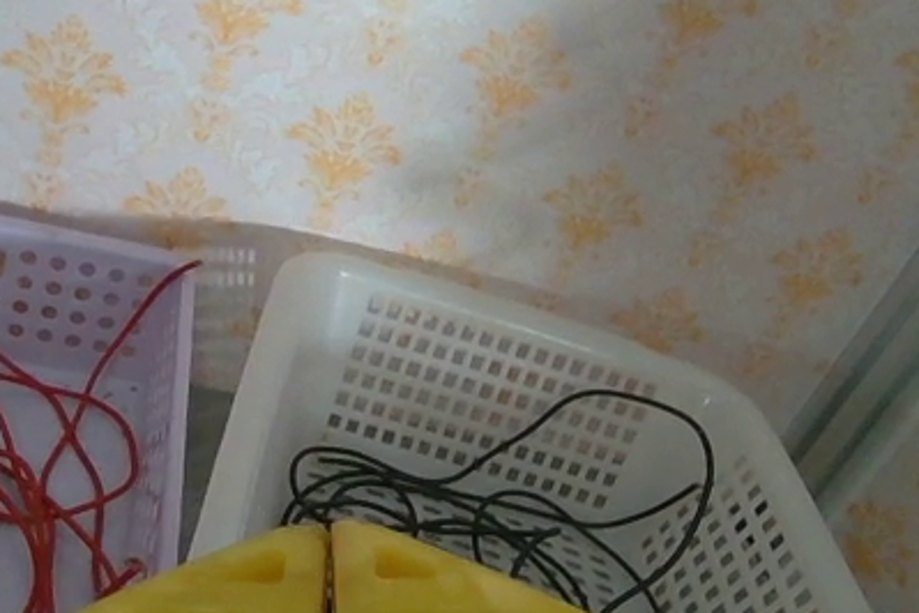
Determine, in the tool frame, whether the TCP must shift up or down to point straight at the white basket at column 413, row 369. Down
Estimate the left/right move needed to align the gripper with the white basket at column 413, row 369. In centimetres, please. Right by 4 centimetres
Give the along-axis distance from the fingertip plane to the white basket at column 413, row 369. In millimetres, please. Roughly 333 millimetres
